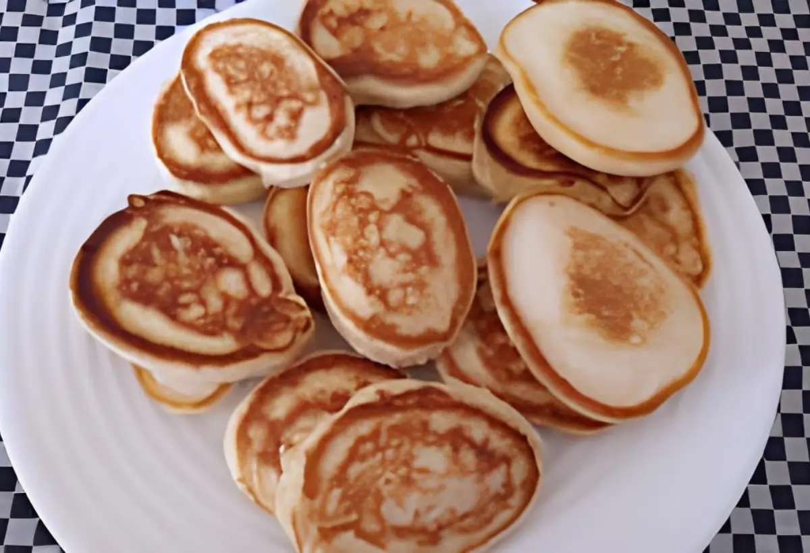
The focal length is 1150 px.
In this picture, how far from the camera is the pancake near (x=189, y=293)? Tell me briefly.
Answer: Along the camera's viewing axis, the pancake near (x=189, y=293) is 35.6 cm out.
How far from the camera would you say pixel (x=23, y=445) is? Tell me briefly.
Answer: Along the camera's viewing axis, pixel (x=23, y=445) is 35.0 cm out.
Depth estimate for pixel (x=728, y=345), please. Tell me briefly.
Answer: The range from the camera to pixel (x=728, y=345) is 38.1 cm.
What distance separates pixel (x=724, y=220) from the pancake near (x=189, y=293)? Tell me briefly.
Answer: The pancake near (x=189, y=293) lies at a distance from pixel (x=724, y=220) of about 18.8 cm.
